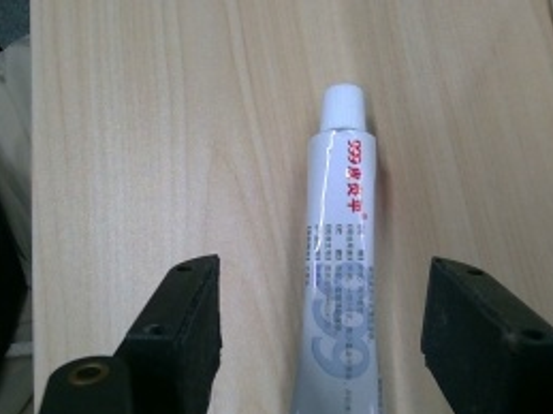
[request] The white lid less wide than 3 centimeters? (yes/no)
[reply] yes
